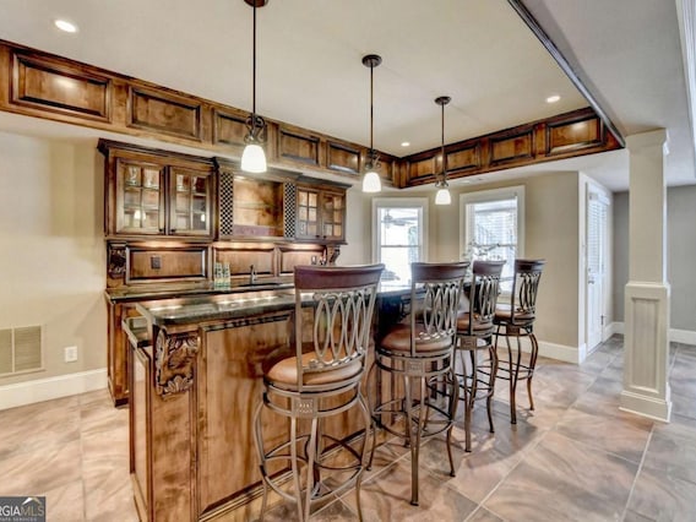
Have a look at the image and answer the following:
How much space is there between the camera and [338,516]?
5.70 ft

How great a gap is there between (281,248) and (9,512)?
10.2 ft

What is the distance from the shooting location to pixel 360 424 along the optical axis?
235 centimetres

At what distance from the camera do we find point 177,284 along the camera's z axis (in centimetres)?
357

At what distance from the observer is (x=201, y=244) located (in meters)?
3.79

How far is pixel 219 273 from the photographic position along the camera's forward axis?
12.8 feet

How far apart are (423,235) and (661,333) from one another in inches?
128

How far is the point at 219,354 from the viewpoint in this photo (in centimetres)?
168

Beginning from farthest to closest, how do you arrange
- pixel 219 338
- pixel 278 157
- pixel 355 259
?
pixel 355 259 → pixel 278 157 → pixel 219 338

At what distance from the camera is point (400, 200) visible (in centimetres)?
550

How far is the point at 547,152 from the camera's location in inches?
142

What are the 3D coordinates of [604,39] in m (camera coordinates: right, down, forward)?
(1.29, -1.11, 1.66)

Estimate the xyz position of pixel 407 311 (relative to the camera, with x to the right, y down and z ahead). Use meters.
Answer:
(0.45, 0.38, 2.53)

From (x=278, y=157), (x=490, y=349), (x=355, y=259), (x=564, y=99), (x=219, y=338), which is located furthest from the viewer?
(x=355, y=259)

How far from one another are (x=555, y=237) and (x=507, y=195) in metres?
0.85

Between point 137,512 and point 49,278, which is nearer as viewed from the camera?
point 137,512

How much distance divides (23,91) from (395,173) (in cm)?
401

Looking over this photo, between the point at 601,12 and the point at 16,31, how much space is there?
3435mm

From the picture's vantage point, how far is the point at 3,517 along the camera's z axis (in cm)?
187

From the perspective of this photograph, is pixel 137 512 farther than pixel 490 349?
No

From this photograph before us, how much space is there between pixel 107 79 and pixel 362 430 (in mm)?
3354

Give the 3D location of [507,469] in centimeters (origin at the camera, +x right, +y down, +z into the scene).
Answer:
(99, 130, 207)

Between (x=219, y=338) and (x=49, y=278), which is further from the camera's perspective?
(x=49, y=278)
